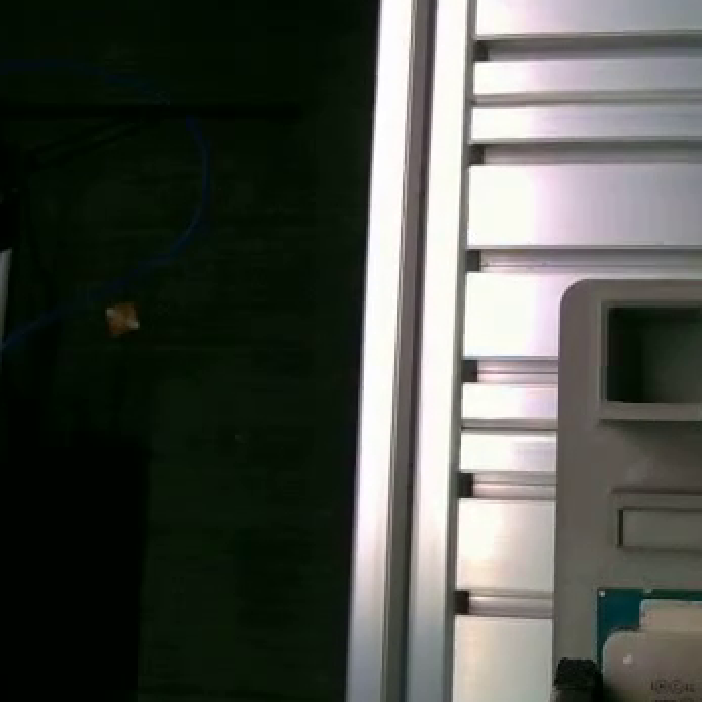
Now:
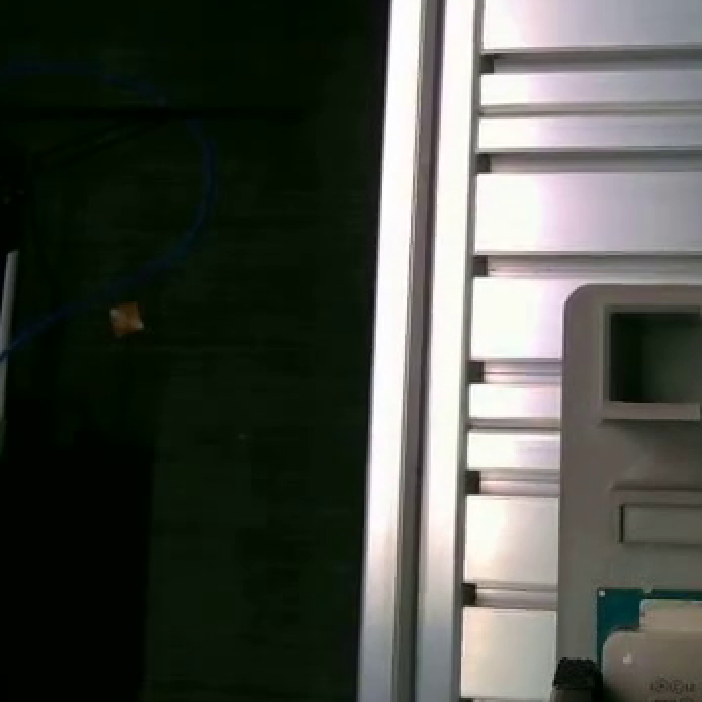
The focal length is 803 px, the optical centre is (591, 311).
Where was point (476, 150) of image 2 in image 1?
[469, 141]
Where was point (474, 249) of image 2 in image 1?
[467, 243]
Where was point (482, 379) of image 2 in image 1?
[476, 378]
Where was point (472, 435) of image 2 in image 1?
[465, 437]
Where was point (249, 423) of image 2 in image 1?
[246, 424]
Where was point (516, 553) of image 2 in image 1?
[511, 558]
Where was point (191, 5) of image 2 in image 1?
[187, 2]
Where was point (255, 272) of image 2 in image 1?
[252, 271]
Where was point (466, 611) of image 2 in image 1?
[458, 620]
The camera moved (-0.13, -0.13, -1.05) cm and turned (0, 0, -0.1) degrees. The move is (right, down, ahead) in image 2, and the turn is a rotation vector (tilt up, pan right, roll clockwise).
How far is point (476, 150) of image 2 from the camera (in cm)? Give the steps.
Same point in image 1: (469, 141)
Lens distortion: small
With the camera's turn undone = (469, 141) rotated by (0, 0, 0.1) degrees = (469, 141)
Parallax in y = 141 - 150 = -9 px, too small to triangulate
Depth ≈ 30.6 cm
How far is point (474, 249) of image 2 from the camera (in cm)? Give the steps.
Same point in image 1: (467, 243)
Lens distortion: small
With the camera's turn undone = (467, 243) rotated by (0, 0, 0.1) degrees = (467, 243)
Parallax in x = 467 - 474 = -7 px, too small to triangulate
Depth ≈ 30.2 cm
